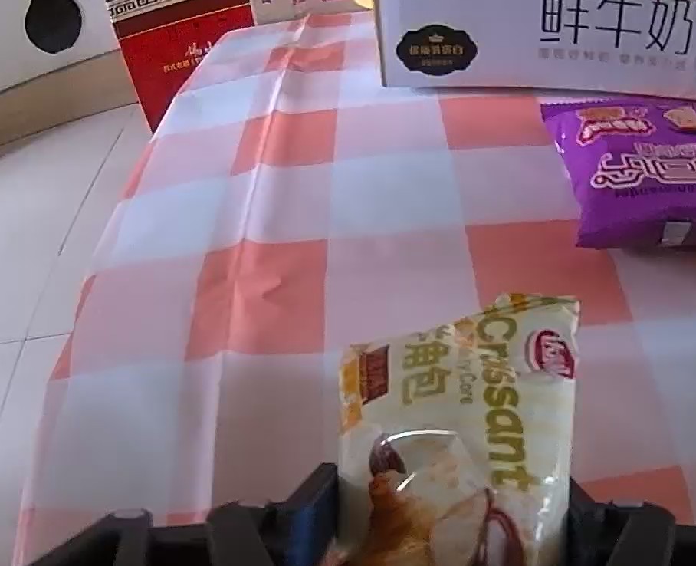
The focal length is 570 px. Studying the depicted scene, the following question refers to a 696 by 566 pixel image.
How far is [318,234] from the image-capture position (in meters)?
0.237

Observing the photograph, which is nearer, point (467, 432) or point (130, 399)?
point (467, 432)

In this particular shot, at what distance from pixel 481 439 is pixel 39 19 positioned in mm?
1154

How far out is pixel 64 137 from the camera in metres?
1.009

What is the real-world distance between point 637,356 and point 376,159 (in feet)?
0.498

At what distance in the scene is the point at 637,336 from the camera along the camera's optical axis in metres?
0.180

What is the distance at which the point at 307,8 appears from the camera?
46.6cm

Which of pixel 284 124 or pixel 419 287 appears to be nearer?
pixel 419 287

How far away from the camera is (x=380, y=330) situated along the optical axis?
7.83 inches

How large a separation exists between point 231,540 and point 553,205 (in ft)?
0.641

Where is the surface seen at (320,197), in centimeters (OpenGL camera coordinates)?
(-1.3, 3.8, -25.5)

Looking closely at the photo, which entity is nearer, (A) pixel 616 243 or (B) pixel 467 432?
(B) pixel 467 432

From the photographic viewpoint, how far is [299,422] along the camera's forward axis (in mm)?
179

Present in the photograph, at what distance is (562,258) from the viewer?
0.209m

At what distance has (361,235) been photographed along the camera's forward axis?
0.764 ft

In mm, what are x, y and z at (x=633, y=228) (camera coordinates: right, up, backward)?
(100, 21, -184)

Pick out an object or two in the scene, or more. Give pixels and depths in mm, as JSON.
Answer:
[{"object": "croissant packet", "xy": [460, 441], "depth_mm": 118}, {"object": "milk carton box", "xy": [609, 38], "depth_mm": 260}]
